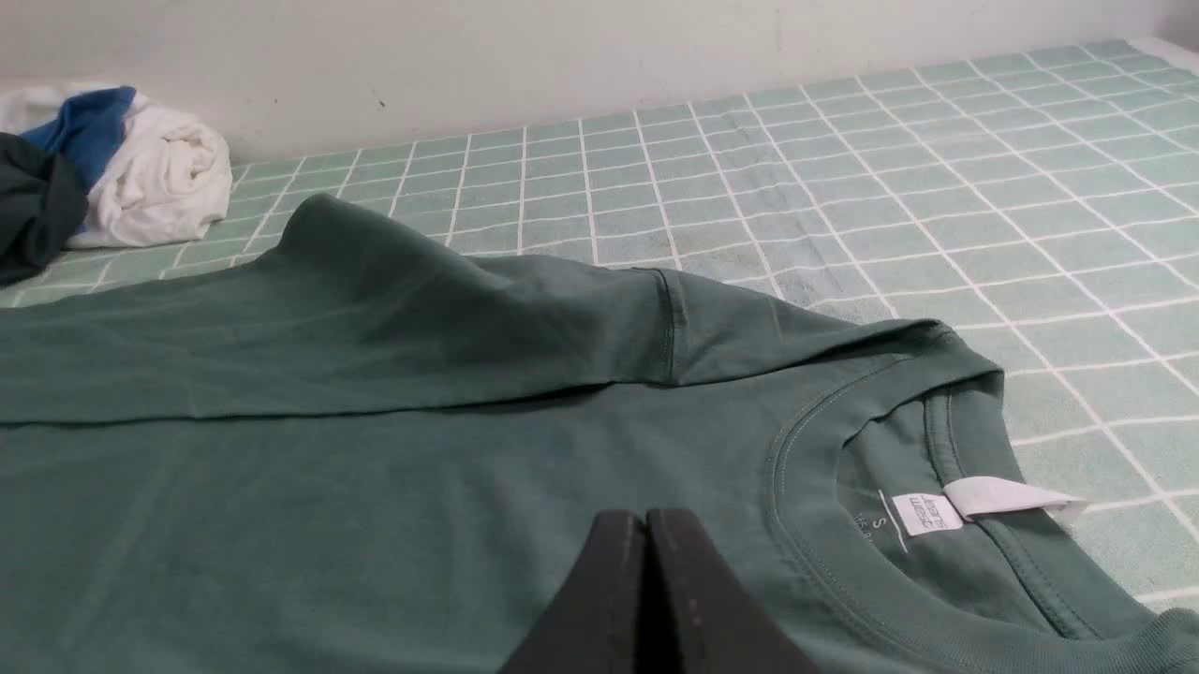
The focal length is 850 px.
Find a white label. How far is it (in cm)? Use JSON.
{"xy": [925, 511], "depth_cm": 31.4}
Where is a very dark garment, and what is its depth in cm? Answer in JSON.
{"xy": [43, 197], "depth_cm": 62.1}
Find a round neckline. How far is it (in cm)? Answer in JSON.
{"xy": [942, 637], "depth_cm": 27.3}
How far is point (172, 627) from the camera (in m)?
0.318
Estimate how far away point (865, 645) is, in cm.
27.4
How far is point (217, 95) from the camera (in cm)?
74.2
